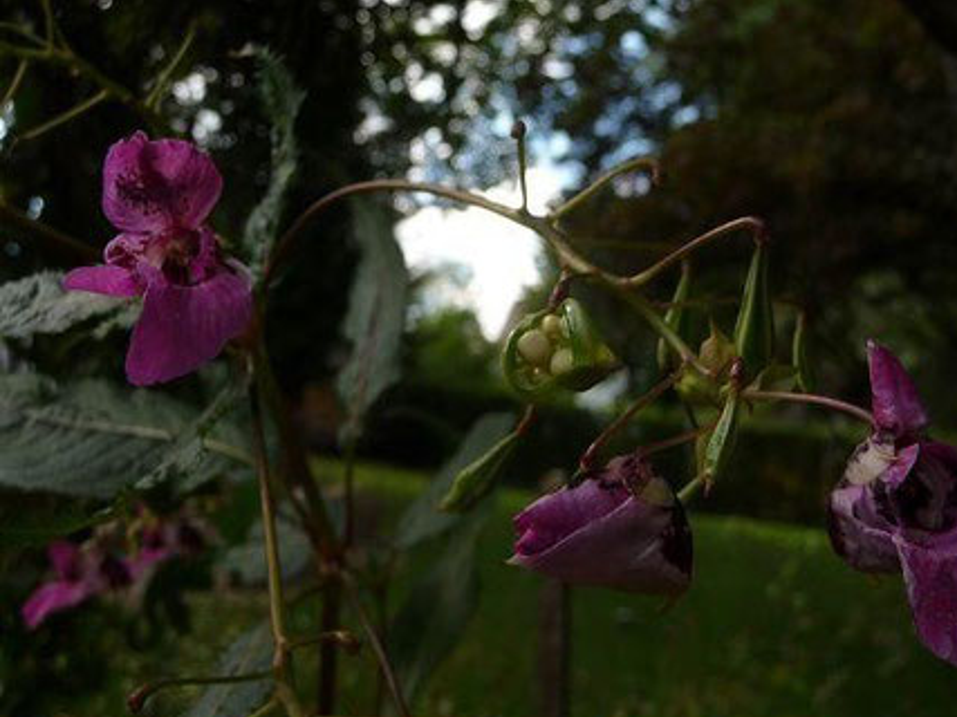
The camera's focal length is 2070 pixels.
| the green seed pod at (756, 317) length (centimeters) | 1.8 |
| range to the purple flower at (926, 527) (centimeters) | 24.5 |
